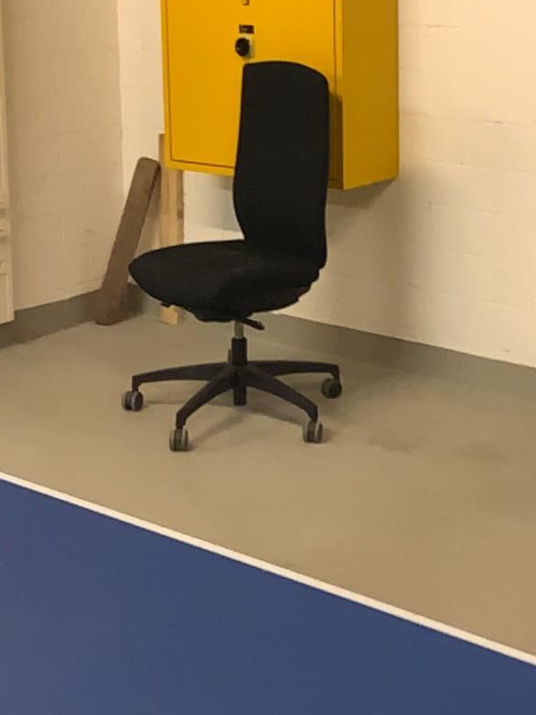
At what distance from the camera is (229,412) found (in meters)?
4.65

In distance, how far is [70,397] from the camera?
15.8ft

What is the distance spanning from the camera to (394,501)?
13.1ft

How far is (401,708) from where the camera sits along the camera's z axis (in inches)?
61.1

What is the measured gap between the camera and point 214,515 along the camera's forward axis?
396cm

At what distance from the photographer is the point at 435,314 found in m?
4.95

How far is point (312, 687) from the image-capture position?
1595 millimetres

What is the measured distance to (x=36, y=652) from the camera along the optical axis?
1683mm

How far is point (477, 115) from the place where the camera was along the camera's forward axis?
4.62 meters
